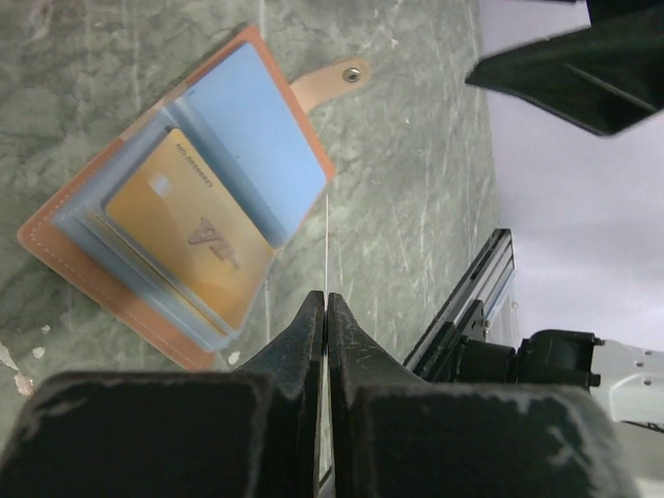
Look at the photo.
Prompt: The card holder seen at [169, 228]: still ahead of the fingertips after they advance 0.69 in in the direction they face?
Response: Yes

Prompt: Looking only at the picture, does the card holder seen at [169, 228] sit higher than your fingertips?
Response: Yes

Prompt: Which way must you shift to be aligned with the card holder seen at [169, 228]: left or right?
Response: Left

